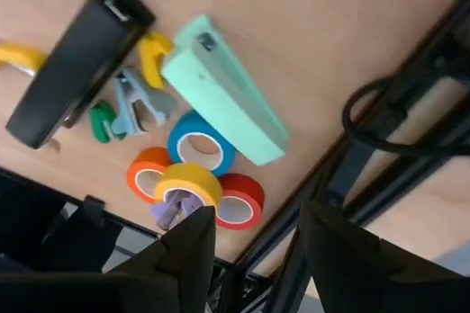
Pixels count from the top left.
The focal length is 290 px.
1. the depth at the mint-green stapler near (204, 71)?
0.181 m.
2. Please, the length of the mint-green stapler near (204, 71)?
0.119 m.
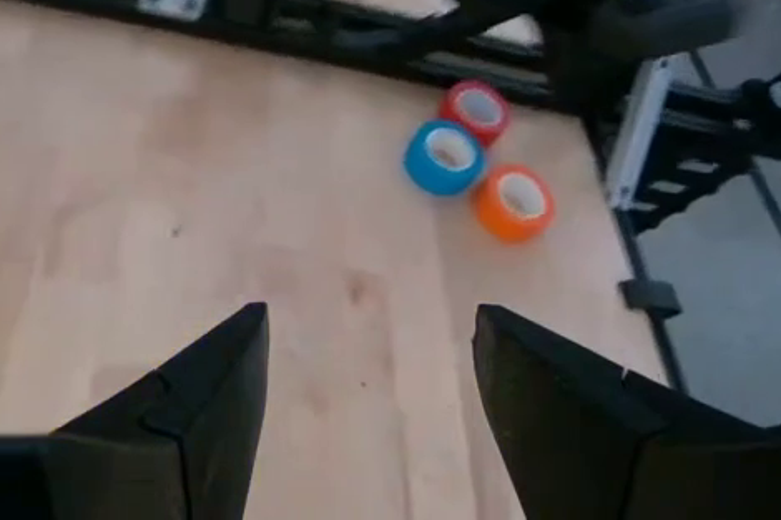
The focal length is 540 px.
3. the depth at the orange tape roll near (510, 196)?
0.446 m.
